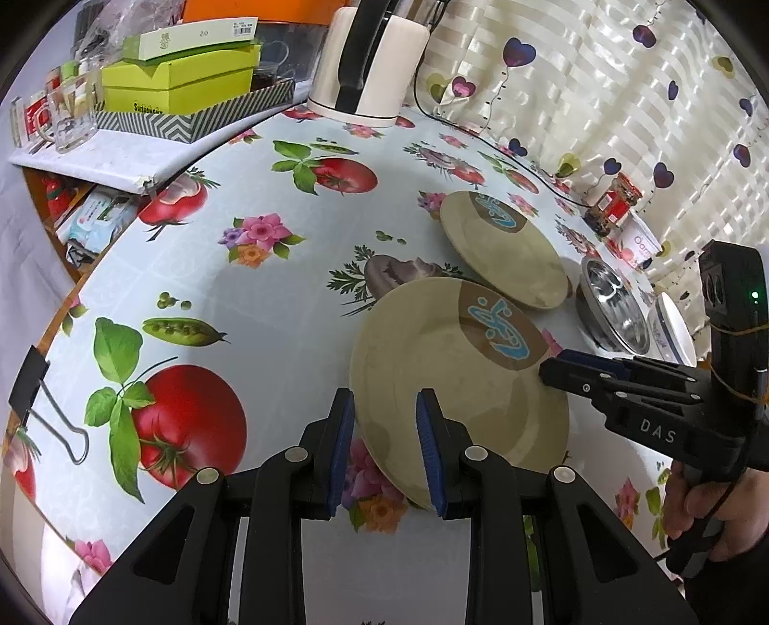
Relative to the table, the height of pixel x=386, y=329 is 2.7 cm.
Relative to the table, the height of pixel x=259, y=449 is 0.0 cm.
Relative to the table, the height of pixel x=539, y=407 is 1.7 cm.
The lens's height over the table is 15.2 cm.
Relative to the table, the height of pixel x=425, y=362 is 1.6 cm.
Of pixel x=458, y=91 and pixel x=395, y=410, pixel x=395, y=410 is lower.
